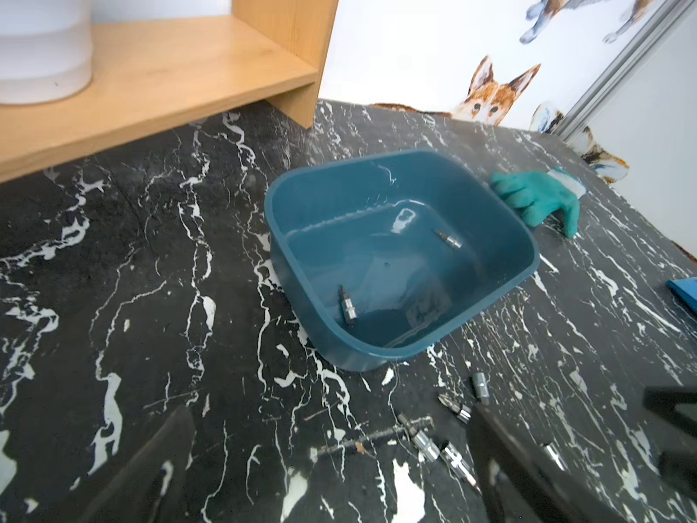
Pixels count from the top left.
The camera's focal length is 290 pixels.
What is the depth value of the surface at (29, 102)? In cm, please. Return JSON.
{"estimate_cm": 17.8}
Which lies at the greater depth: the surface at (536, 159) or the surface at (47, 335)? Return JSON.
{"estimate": "surface at (536, 159)"}
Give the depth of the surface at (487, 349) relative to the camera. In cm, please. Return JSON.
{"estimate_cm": 28.4}
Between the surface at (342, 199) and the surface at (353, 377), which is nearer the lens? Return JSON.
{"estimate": "surface at (353, 377)"}
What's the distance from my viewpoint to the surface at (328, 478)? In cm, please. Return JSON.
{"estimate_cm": 18.6}
